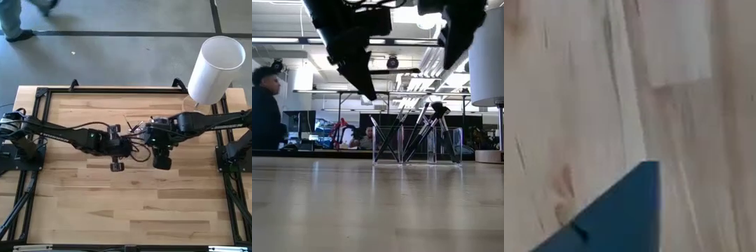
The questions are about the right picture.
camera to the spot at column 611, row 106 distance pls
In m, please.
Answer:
Depth: 0.283m.
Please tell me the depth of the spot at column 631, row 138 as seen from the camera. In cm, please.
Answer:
Somewhere near 28.4cm.
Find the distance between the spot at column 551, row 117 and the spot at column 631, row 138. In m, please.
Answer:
Estimated: 0.048m.
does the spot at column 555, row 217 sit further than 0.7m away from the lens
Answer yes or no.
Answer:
no
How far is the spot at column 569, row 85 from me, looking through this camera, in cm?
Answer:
It's roughly 28.5cm from the lens.
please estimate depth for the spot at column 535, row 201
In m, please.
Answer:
Close to 0.296m.
